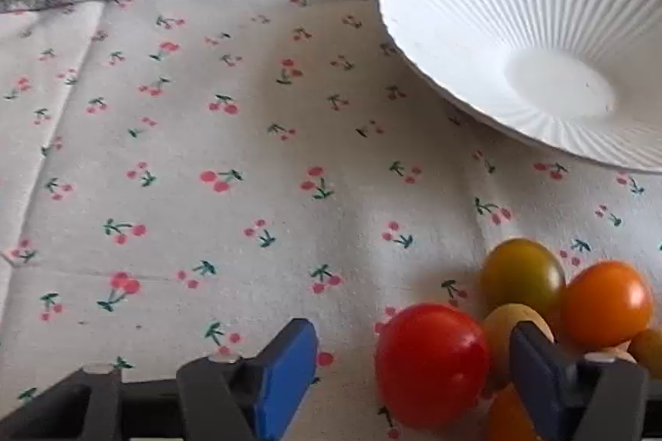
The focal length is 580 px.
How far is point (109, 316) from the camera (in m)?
0.18
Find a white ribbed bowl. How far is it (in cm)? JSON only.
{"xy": [553, 48], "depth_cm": 34.0}
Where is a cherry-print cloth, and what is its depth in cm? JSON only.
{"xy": [137, 184], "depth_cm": 22.7}
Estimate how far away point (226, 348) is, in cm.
18.5
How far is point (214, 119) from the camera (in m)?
0.26
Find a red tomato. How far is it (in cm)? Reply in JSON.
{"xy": [433, 358], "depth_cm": 15.8}
